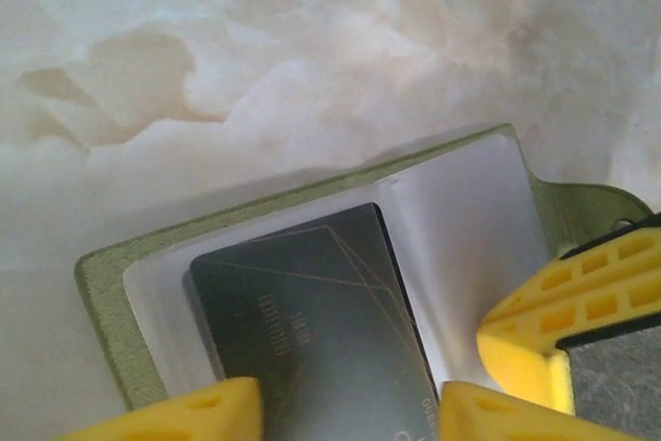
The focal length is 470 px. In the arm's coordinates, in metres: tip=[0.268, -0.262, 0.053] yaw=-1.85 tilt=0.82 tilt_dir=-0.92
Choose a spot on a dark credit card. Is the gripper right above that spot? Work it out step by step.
Dark credit card: at (319, 324)
Going straight down, the gripper lands at: (271, 380)
Gap right in the image ≈ 0.014 m
Gap up in the image ≈ 0.014 m
Image right, in the arm's axes = (cos(yaw), sin(yaw)) = (cos(-1.85), sin(-1.85)) = (-0.276, -0.961)
Image up, in the arm's axes = (-sin(yaw), cos(yaw)) = (0.961, -0.276)
Move = gap right * image right + gap up * image up = 0.014 * (-0.276, -0.961) + 0.014 * (0.961, -0.276) = (0.010, -0.017) m
New position = tip + move = (0.268, -0.262) + (0.010, -0.017) = (0.278, -0.279) m
Length of the move = sqrt(0.010^2 + (-0.017)^2) = 0.01972 m
Lined up (within 0.02 m)? 0.01972 < 0.02, so yes
